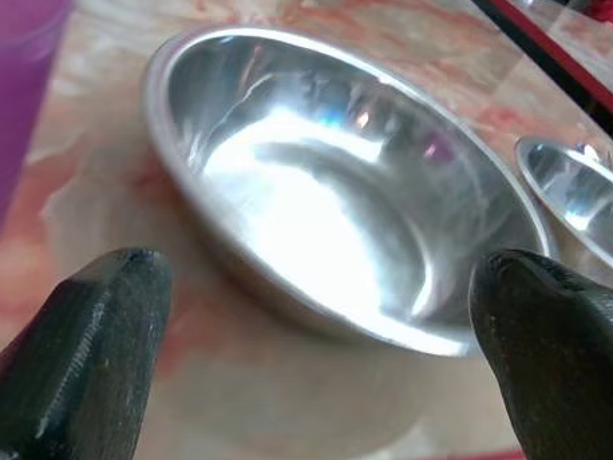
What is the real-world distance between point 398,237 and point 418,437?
0.314ft

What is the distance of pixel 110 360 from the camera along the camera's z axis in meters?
0.07

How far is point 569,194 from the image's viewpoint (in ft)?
1.06

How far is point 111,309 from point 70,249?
0.12 m

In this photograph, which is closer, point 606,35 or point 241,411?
point 241,411

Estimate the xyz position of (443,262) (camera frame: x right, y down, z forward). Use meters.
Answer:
(0.062, 0.015, 0.250)

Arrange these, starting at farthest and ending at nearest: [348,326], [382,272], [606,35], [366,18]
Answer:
[606,35]
[366,18]
[382,272]
[348,326]

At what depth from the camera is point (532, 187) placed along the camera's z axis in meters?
0.27

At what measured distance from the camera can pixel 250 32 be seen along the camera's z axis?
22.2 centimetres

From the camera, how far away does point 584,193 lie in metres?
0.33

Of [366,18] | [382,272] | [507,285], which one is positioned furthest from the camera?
[366,18]

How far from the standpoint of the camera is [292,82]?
0.803 feet

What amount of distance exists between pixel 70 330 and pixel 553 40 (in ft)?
2.84

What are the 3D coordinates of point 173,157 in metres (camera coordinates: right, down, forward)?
(-0.040, -0.022, 0.163)

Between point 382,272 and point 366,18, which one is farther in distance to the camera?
point 366,18

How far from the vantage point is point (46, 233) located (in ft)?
0.57

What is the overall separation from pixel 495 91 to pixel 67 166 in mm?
407

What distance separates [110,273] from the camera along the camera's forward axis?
80 mm

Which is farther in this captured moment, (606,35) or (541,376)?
(606,35)

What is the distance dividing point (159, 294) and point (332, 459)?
9.7 cm

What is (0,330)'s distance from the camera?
0.15 m

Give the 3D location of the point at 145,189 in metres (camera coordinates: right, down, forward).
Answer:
(-0.063, -0.016, 0.207)

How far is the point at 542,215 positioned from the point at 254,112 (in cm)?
13.5
